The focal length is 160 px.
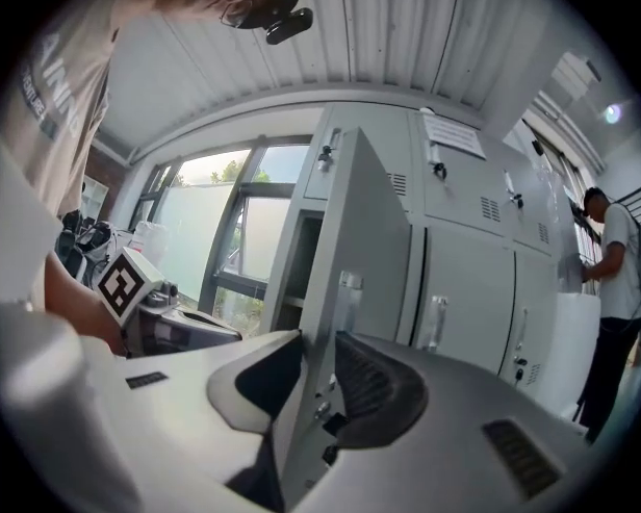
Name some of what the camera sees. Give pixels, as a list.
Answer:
- person (610, 278)

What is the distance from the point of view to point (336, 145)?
38.4 centimetres

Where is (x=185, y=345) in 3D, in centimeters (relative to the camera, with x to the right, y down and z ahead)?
(-15.2, 10.2, 13.1)

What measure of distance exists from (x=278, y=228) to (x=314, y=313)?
1224mm

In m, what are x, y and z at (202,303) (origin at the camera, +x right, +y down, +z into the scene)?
(-1.020, 0.410, 1.144)

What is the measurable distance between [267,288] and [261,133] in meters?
1.800

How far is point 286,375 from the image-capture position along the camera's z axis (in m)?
0.086

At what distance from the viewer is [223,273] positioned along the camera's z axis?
1.160 metres

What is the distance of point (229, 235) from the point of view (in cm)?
129.0

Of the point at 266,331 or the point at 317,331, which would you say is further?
the point at 266,331

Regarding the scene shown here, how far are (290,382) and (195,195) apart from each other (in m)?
2.179

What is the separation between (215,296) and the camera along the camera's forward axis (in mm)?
1229

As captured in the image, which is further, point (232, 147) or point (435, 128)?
point (232, 147)

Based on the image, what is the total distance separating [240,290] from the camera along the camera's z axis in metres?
1.100

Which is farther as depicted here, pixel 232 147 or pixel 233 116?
pixel 232 147

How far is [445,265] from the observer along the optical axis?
27.4 cm

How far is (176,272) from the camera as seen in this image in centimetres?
134.8

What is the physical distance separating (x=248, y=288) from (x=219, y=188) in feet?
3.812
